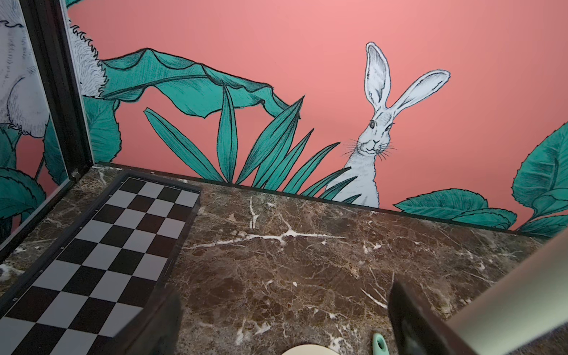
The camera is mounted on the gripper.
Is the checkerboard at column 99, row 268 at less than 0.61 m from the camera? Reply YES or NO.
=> YES
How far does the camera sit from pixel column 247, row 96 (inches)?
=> 16 in
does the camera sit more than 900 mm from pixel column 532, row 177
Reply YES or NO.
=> NO
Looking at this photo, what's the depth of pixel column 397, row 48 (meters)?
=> 0.38 m
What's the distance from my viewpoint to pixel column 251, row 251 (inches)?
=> 15 in
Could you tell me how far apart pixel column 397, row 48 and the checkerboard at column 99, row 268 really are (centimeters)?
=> 49 cm
